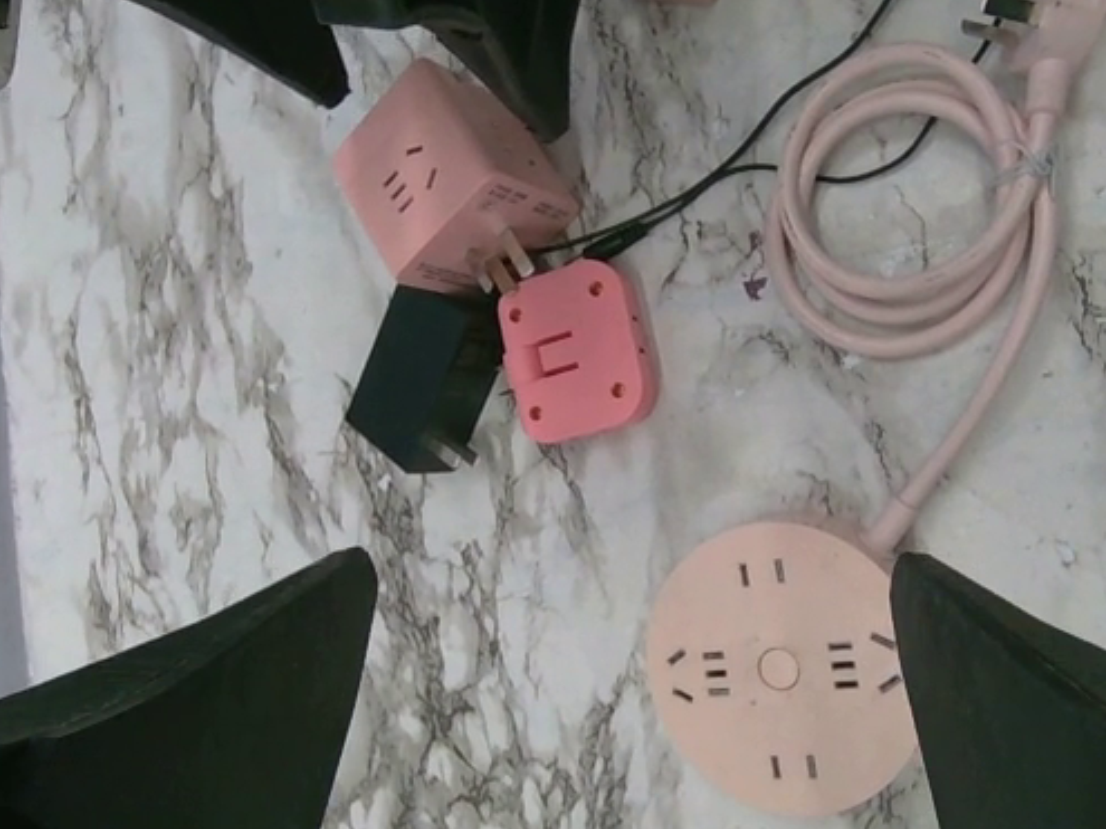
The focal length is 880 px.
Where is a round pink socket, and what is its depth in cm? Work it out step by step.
Position in the image: (776, 678)
Edge pixels: (750, 525), (800, 816)
Apparent span = sqrt((800 - 750)**2 + (816 - 525)**2) = 295 px
Physical span ~ 9.9 cm
Depth = focal length * physical span / apparent span = 880 * 9.9 / 295 = 29.5 cm
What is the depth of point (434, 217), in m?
0.31
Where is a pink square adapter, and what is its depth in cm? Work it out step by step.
Position in the image: (443, 173)
Edge pixels: (384, 95), (497, 253)
Apparent span = sqrt((497 - 384)**2 + (253 - 95)**2) = 194 px
Physical span ~ 6.9 cm
Depth = focal length * physical span / apparent span = 880 * 6.9 / 194 = 31.3 cm
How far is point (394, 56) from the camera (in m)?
0.39
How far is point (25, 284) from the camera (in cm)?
52.7
